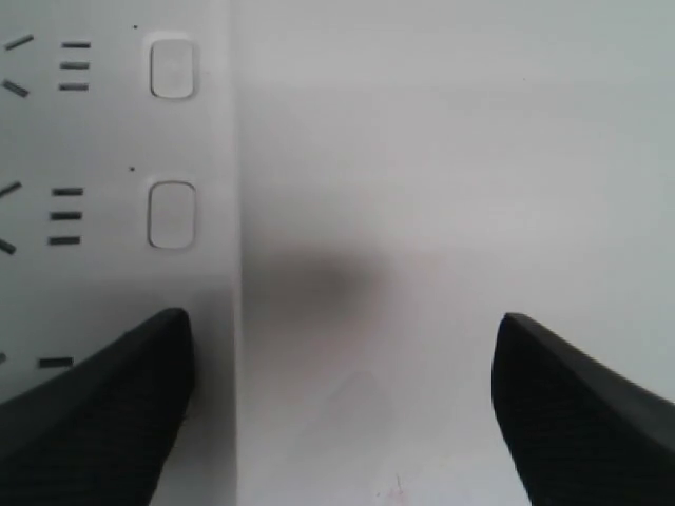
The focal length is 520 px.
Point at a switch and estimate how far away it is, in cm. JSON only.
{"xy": [172, 205], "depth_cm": 12.9}
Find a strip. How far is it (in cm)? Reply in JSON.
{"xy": [17, 89], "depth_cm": 12.8}
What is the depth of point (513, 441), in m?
0.10
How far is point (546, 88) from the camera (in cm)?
17.9
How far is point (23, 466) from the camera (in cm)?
5.6
